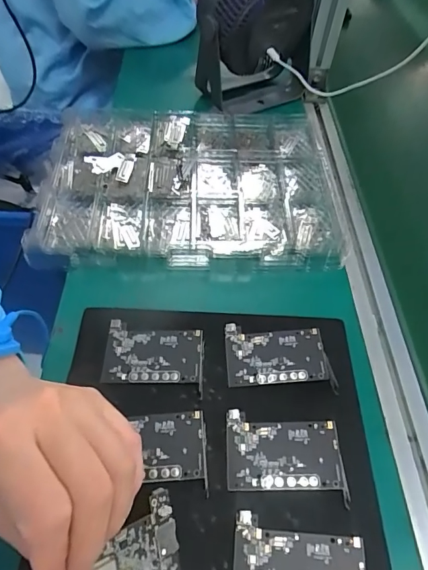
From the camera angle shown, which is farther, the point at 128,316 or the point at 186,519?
the point at 128,316

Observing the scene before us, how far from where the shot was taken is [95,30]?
690 mm

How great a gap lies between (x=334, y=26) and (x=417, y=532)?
1.890 feet

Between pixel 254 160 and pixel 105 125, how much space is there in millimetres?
204

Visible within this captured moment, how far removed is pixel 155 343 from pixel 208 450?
10.2 centimetres

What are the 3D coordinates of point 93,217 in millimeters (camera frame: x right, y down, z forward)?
(-137, -76, 468)

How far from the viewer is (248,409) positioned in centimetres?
34.3

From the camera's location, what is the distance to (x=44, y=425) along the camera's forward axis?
0.186 m

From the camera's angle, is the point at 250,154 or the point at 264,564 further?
the point at 250,154

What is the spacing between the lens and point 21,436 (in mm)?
180

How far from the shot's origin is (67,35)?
30.14 inches

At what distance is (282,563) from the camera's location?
276 mm

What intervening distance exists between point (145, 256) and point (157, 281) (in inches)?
1.18

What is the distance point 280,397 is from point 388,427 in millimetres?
97

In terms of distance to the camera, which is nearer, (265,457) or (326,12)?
(265,457)

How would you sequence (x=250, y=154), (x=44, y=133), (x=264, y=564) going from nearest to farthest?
(x=264, y=564), (x=250, y=154), (x=44, y=133)

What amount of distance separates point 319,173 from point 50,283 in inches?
13.38

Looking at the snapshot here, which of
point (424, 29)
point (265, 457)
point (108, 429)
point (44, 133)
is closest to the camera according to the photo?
point (108, 429)

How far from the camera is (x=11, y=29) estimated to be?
839 mm

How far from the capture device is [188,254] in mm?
440

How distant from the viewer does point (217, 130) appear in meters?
0.554

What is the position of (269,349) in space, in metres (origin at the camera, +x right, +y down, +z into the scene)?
(0.050, 0.058, 0.371)

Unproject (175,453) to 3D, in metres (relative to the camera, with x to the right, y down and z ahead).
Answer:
(-0.029, 0.127, 0.313)
